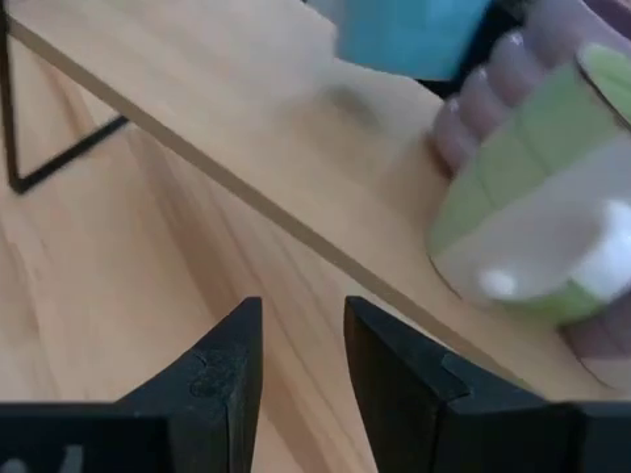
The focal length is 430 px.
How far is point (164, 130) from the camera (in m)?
0.211
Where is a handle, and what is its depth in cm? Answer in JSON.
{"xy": [610, 267], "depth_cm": 13.0}
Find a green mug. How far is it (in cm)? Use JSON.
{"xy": [564, 221], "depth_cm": 15.3}
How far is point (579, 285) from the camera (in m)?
0.132
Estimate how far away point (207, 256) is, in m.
0.351
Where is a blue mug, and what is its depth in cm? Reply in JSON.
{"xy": [404, 37], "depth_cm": 23.0}
